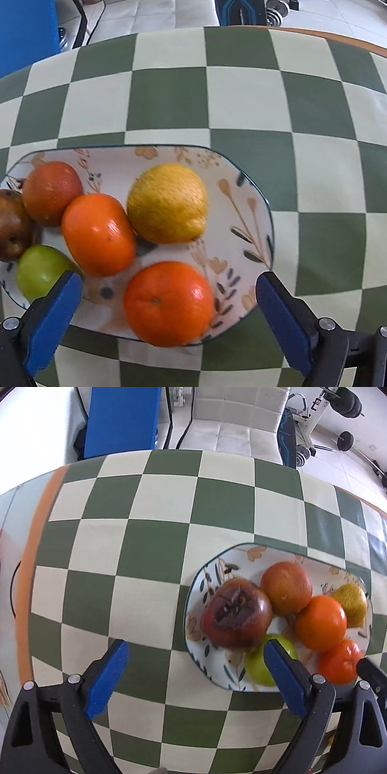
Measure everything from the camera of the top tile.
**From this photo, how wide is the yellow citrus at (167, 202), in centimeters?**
I'd estimate 5.2 centimeters.

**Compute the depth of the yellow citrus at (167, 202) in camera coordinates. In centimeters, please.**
Maybe 14.0 centimeters.

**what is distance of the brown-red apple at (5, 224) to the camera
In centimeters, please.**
Maybe 15.6 centimeters.

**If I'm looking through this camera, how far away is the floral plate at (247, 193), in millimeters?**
Roughly 166 millimeters.

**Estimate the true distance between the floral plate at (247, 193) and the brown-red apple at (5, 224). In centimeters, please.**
It's about 18.7 centimeters.

